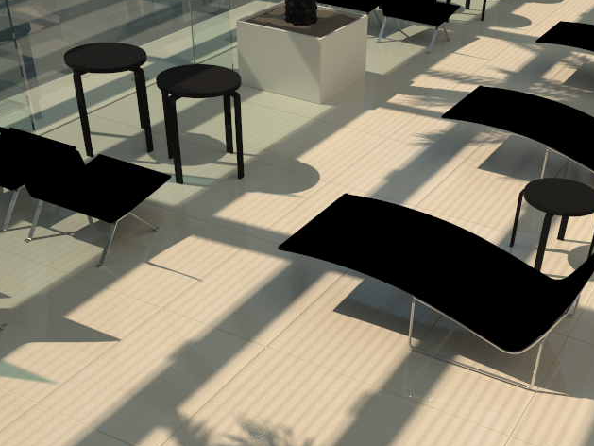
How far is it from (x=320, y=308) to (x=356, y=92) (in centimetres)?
411

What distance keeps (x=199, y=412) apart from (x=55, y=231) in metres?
2.44

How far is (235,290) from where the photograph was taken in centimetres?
579

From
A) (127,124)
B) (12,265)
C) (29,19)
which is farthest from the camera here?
(127,124)

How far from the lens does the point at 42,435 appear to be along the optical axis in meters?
4.50

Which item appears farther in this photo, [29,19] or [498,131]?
[498,131]

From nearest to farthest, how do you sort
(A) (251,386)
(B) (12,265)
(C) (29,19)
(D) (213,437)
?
1. (D) (213,437)
2. (A) (251,386)
3. (B) (12,265)
4. (C) (29,19)

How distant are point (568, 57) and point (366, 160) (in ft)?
13.3

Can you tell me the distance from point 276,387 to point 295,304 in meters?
0.89

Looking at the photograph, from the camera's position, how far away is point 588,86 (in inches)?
374

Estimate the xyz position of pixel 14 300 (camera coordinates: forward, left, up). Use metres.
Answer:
(5.67, 1.88, -0.53)

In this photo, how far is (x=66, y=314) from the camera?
5.53 meters

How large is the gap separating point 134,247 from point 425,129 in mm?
3375

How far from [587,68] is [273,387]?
271 inches

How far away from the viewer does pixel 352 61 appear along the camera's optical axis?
925 centimetres

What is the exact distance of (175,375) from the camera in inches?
195

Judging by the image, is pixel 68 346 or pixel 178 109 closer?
pixel 68 346

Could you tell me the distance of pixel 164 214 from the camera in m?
6.74

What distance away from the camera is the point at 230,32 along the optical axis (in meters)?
9.38

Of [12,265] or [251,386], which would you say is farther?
[12,265]

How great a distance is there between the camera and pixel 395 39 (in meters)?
10.8

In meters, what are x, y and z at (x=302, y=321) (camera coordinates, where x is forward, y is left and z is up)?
(5.46, -0.03, -0.65)

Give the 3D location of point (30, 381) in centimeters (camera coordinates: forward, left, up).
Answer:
(491, 157, -93)
